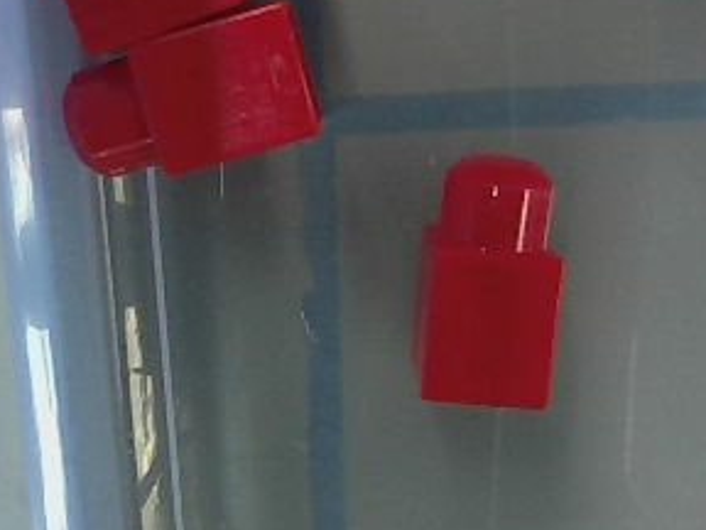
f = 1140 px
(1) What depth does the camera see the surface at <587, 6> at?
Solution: 29.0cm
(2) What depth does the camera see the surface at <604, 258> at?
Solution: 30.5cm
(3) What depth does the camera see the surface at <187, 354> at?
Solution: 30.5cm
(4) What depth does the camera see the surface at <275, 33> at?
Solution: 25.0cm
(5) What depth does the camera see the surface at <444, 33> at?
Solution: 29.0cm
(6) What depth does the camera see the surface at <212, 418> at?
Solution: 31.0cm
